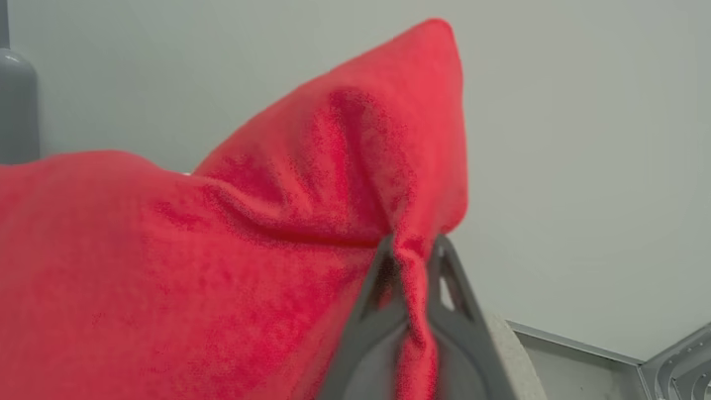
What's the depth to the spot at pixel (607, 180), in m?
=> 0.578
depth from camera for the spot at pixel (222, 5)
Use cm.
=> 44.6
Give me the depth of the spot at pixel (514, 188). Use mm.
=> 591
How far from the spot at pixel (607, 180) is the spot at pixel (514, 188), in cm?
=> 12.0
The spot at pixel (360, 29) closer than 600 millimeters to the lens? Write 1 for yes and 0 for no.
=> 1
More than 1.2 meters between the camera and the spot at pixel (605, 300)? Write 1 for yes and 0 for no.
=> 0
